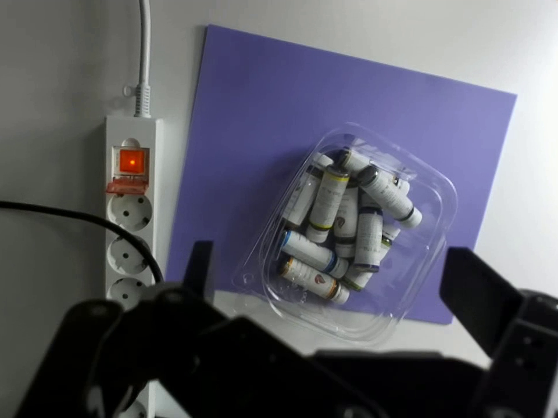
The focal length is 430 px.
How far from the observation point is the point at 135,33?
1.287 feet

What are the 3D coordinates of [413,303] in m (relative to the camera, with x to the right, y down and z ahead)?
(0.150, 0.107, 0.491)

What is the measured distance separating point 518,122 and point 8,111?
0.514 metres

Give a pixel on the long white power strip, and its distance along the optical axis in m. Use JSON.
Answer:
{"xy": [129, 211], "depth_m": 0.400}

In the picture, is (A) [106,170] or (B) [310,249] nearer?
(A) [106,170]

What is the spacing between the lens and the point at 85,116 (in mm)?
398

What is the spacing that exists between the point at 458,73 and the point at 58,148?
1.332 ft

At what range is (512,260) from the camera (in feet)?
1.646

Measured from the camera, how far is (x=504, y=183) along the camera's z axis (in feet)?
1.578

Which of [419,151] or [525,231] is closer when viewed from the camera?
[419,151]

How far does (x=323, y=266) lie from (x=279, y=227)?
0.197 ft

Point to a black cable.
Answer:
[17, 206]

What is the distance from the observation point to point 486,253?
0.495 meters

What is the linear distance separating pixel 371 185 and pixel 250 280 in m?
0.161

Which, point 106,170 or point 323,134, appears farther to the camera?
point 323,134

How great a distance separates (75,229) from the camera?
1.366 ft

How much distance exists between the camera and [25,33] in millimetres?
378

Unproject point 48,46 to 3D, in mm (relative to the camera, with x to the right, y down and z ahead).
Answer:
(-213, -150, 383)

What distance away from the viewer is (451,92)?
45.1cm

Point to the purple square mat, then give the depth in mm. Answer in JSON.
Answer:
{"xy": [278, 87], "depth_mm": 421}
